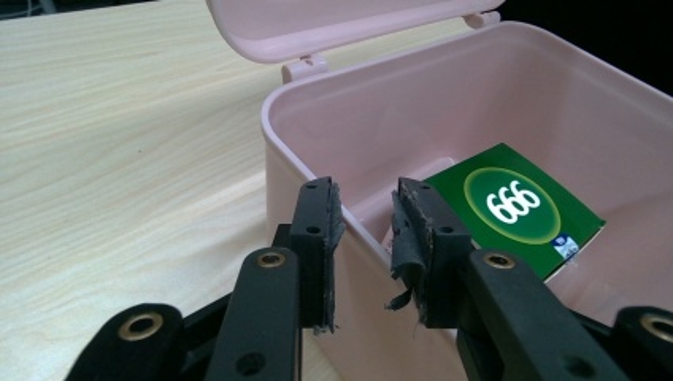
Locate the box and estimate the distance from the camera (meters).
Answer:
(445, 102), 0.247 meters

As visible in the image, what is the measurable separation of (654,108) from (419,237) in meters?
0.213

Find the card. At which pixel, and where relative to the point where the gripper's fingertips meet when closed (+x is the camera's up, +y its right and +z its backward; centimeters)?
[516,207], offset (-0.1, 8.8, -7.2)

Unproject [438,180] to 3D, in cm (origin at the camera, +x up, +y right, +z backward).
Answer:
(0.6, 5.6, -19.1)

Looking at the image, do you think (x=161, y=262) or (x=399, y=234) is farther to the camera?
(x=161, y=262)

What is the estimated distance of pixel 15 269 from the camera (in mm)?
200

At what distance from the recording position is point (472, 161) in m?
0.207

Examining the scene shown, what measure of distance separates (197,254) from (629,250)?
0.290 meters

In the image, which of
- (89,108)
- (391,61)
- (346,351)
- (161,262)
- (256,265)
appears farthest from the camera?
(89,108)

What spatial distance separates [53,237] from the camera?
0.215m

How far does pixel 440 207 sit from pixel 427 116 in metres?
0.170

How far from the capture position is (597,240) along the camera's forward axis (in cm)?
24.8

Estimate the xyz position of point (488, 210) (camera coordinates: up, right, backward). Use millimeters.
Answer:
(-10, 80, -181)

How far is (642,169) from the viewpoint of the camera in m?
0.216

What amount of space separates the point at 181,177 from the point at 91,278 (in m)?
0.090

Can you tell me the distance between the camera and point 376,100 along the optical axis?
0.194m

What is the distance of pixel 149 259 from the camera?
8.51 inches

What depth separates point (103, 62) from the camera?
33.5 cm

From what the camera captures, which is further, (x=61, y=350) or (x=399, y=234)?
(x=61, y=350)
